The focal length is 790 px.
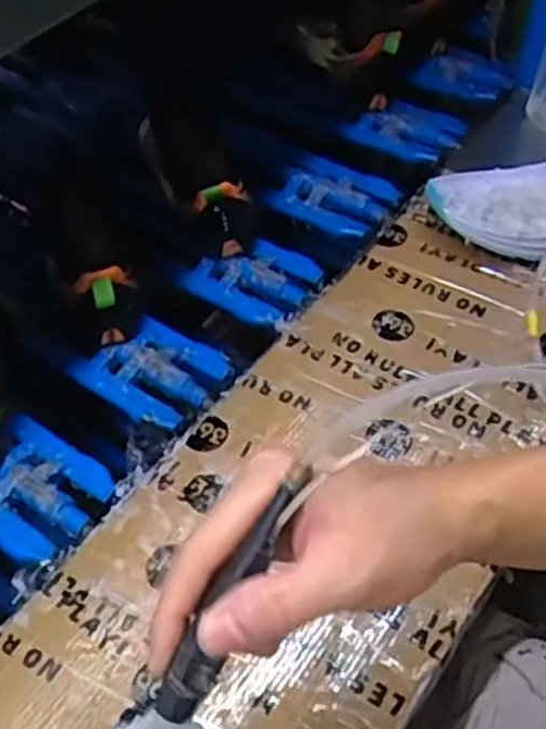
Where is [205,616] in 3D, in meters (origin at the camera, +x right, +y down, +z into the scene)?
(-0.025, 0.094, 0.296)

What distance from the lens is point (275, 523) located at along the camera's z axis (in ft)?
0.990

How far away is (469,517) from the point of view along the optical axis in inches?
12.68

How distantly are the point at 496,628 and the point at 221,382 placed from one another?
11.77 inches

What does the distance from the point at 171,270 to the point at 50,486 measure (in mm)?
267

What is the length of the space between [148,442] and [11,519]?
0.390ft

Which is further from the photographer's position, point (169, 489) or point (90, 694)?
point (169, 489)

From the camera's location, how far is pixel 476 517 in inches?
12.73

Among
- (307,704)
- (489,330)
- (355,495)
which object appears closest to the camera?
(355,495)

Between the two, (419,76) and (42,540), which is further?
(419,76)

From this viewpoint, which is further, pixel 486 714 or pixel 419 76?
pixel 419 76

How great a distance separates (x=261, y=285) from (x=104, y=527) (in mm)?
299

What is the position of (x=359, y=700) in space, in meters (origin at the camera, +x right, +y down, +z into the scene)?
(0.052, 0.201, 0.480)

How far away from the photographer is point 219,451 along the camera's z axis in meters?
0.590

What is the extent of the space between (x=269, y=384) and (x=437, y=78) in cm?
55.9

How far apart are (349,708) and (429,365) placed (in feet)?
0.890

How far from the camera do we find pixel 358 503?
31.1cm

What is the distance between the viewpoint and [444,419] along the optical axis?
2.000ft

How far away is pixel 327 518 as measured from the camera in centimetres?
30.9

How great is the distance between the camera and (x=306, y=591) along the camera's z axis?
0.290m

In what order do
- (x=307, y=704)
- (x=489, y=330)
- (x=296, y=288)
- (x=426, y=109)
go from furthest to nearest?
(x=426, y=109), (x=296, y=288), (x=489, y=330), (x=307, y=704)

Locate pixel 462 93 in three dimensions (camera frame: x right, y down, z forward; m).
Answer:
(0.235, -0.336, 0.977)

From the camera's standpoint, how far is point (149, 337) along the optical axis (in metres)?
0.714
